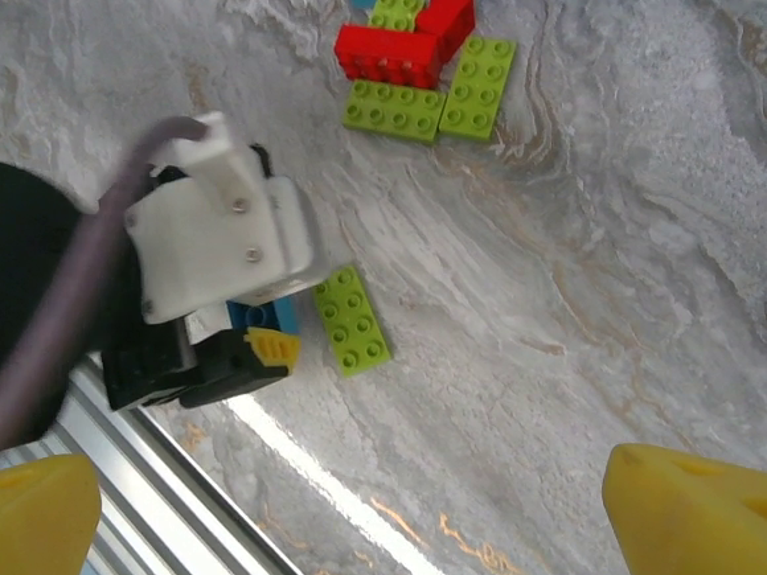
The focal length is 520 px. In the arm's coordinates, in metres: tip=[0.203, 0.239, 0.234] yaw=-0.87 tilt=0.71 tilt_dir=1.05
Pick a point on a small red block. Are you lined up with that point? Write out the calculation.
Small red block: at (447, 19)
Going straight down, the gripper lands at: (458, 415)
Gap right in the picture ≈ 0.012 m, after correcting for the viewing angle (in raw pixels, the point is left of the landing spot)
Gap up in the picture ≈ 0.232 m
Picture right, in the arm's axes = (cos(yaw), sin(yaw)) = (cos(-0.87), sin(-0.87)) = (0.645, -0.764)
Picture up, in the arm's axes = (-sin(yaw), cos(yaw)) = (0.764, 0.645)
Move = gap right * picture right + gap up * picture up = 0.012 * (0.645, -0.764) + 0.232 * (0.764, 0.645) = (0.185, 0.140) m
Target = tip + move = (0.203, 0.239) + (0.185, 0.140) = (0.388, 0.379) m
Length of the move = sqrt(0.185^2 + 0.140^2) = 0.232 m
Lined up (within 0.02 m)? 0.232 >= 0.02, so no
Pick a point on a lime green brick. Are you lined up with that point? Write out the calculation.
Lime green brick: at (351, 324)
Going straight down, the gripper lands at: (458, 415)
Gap right in the picture ≈ -0.060 m
Gap up in the picture ≈ 0.056 m
Picture right, in the arm's axes = (cos(yaw), sin(yaw)) = (cos(-0.87), sin(-0.87)) = (0.645, -0.764)
Picture up, in the arm's axes = (-sin(yaw), cos(yaw)) = (0.764, 0.645)
Move = gap right * picture right + gap up * picture up = -0.060 * (0.645, -0.764) + 0.056 * (0.764, 0.645) = (0.004, 0.082) m
Target = tip + move = (0.203, 0.239) + (0.004, 0.082) = (0.207, 0.321) m
Length of the move = sqrt(0.004^2 + 0.082^2) = 0.082 m
Lined up (within 0.02 m)? 0.082 >= 0.02, so no
